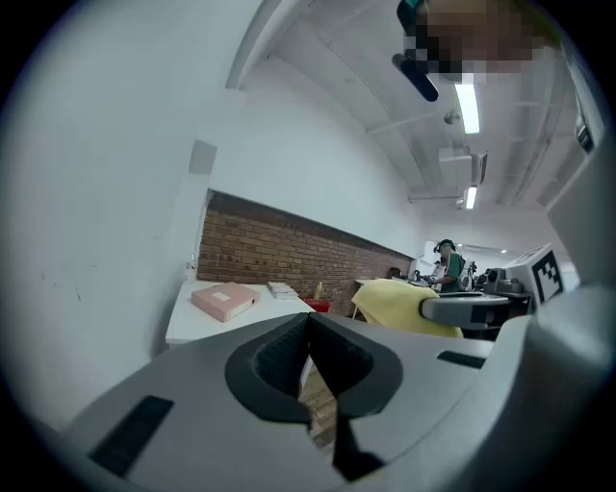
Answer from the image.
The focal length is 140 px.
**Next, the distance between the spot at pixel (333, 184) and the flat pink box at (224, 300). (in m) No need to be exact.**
approx. 1.51 m

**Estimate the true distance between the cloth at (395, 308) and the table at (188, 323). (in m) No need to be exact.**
approx. 0.71 m

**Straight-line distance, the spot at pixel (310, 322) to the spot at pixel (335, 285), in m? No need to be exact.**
approx. 2.05 m

